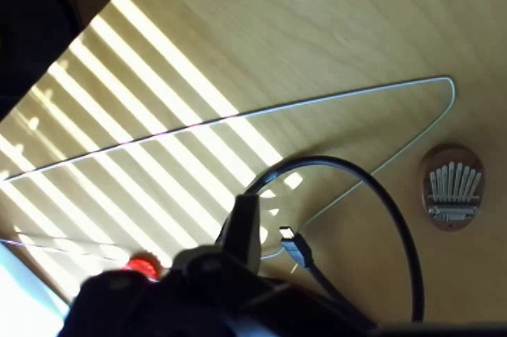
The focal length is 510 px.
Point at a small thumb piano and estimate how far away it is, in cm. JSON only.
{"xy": [452, 188], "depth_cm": 40.3}
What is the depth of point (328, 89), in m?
0.413
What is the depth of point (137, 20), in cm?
40.6
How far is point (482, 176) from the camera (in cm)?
40.2
